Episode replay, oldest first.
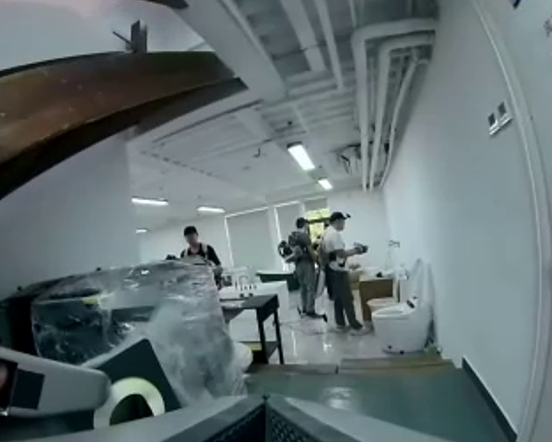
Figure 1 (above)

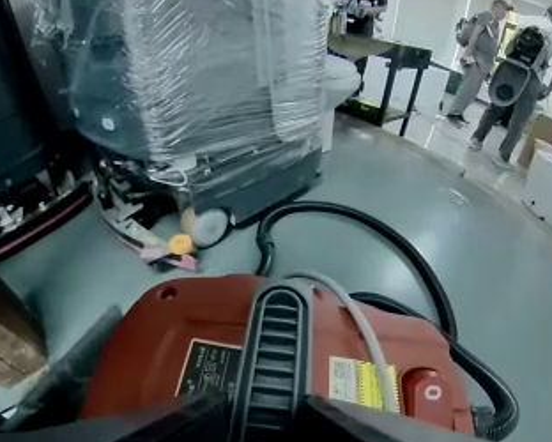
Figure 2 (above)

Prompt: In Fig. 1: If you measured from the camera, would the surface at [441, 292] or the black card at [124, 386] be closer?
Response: black card at [124, 386]

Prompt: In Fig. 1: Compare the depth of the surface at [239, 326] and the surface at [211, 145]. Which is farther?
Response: surface at [211, 145]

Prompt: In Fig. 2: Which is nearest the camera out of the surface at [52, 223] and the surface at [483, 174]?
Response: surface at [52, 223]

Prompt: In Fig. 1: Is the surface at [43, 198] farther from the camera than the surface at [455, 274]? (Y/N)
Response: N

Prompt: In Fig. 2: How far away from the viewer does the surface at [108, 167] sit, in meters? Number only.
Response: 0.7

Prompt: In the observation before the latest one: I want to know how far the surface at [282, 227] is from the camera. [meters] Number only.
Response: 4.7

